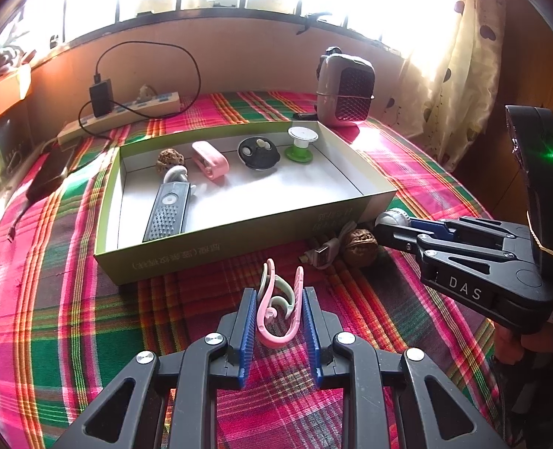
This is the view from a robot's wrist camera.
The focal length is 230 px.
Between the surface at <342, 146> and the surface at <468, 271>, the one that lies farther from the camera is the surface at <342, 146>.
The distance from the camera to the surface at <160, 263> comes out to 131 mm.
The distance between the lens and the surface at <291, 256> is 167 mm.
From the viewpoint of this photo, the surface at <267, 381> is 105 mm away.
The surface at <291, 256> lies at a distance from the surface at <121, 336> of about 132 mm.
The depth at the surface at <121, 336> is 106 mm.
